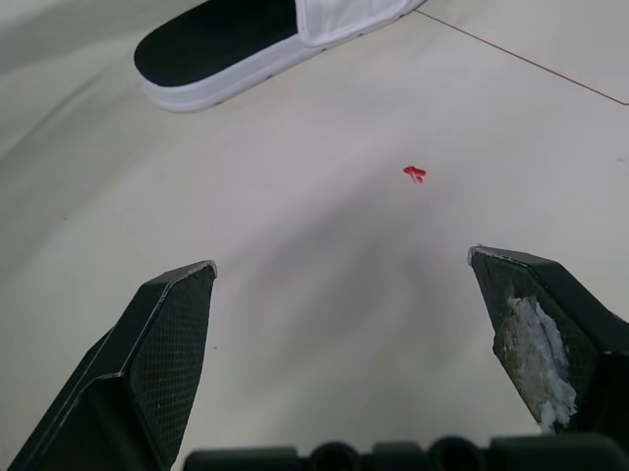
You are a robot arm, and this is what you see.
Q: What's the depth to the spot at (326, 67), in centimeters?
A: approximately 27.9 centimeters
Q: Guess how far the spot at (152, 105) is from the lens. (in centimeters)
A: approximately 27.8 centimeters
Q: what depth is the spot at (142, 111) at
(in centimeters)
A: approximately 27.6 centimeters
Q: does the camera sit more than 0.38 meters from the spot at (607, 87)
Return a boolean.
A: false
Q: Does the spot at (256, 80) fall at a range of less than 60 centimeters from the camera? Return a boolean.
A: true
